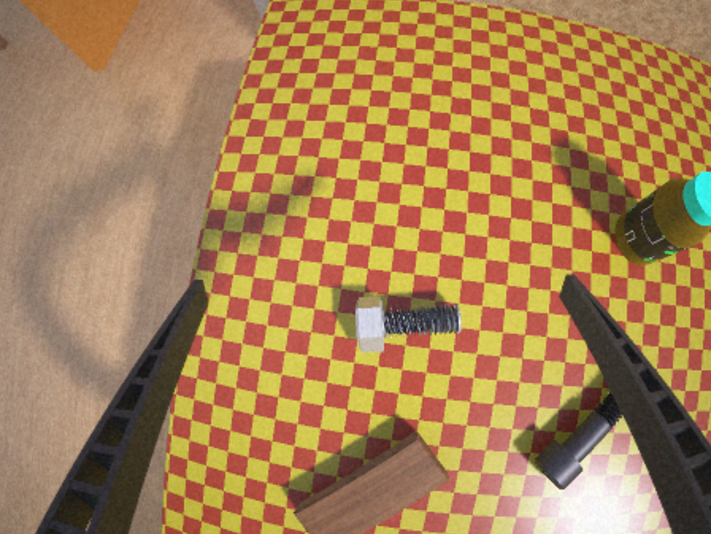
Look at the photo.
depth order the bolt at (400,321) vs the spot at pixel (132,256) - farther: the spot at pixel (132,256)
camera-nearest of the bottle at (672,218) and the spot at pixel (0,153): the bottle at (672,218)
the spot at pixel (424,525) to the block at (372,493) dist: 2.1 inches
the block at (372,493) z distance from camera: 9.2 inches
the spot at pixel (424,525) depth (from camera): 9.6 inches
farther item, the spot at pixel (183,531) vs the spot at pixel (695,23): the spot at pixel (695,23)
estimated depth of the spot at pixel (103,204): 50.8 inches
